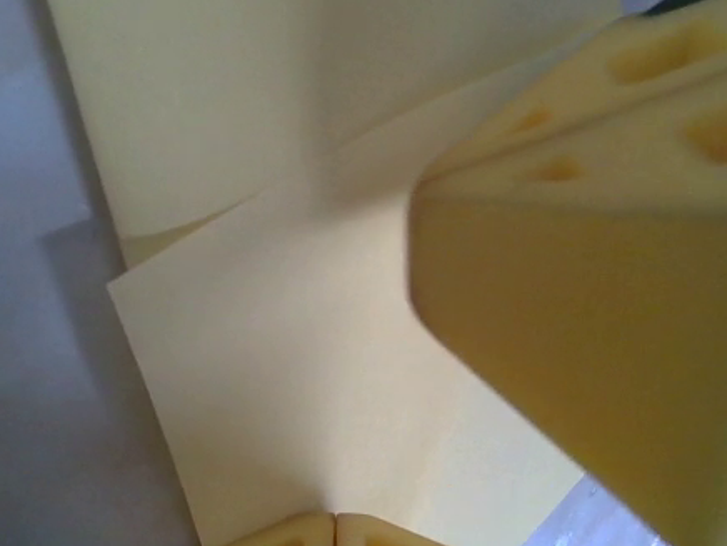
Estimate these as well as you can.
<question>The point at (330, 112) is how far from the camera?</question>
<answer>Close to 7.8 cm.</answer>
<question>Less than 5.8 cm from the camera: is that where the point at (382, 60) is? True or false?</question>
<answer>False.</answer>
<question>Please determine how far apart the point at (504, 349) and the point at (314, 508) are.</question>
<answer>About 4.4 cm, straight-line.</answer>
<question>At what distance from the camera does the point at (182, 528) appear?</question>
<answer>It's roughly 7.4 cm from the lens.</answer>
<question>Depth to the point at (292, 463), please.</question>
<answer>It's 8.5 cm away.</answer>
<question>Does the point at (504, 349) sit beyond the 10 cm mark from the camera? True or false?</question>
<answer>False.</answer>
